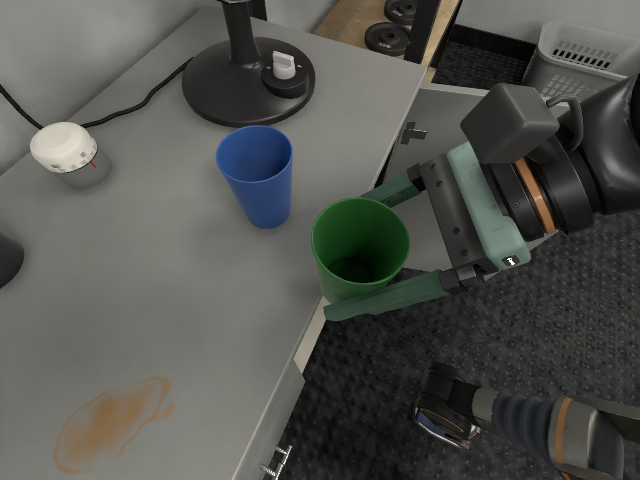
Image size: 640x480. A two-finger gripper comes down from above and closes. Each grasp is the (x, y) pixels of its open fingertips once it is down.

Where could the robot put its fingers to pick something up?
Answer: [[216, 182], [300, 164]]

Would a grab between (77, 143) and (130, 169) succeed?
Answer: No

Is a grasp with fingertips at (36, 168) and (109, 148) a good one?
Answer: Yes

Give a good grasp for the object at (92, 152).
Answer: [[40, 176], [104, 138]]

